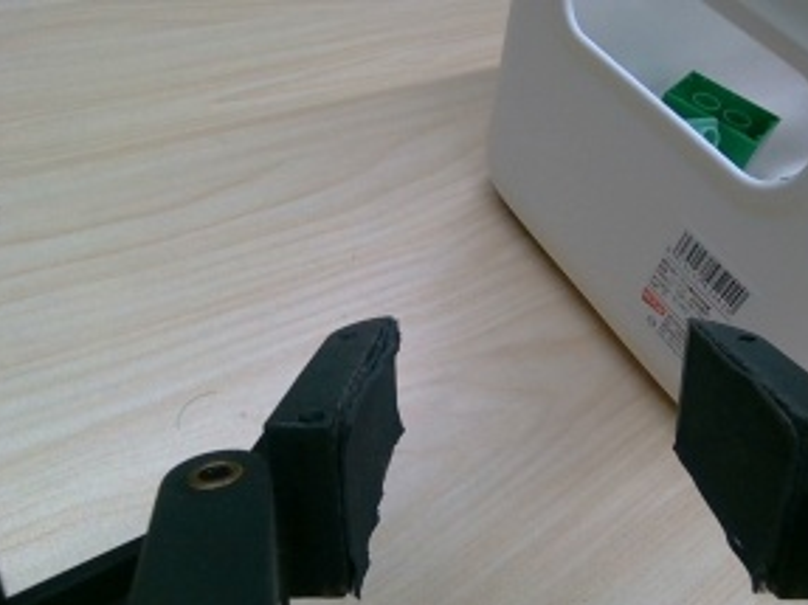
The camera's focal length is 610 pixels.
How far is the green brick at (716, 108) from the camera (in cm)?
28.4
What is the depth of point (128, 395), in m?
0.174
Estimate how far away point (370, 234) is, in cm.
22.8
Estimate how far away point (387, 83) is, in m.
0.289
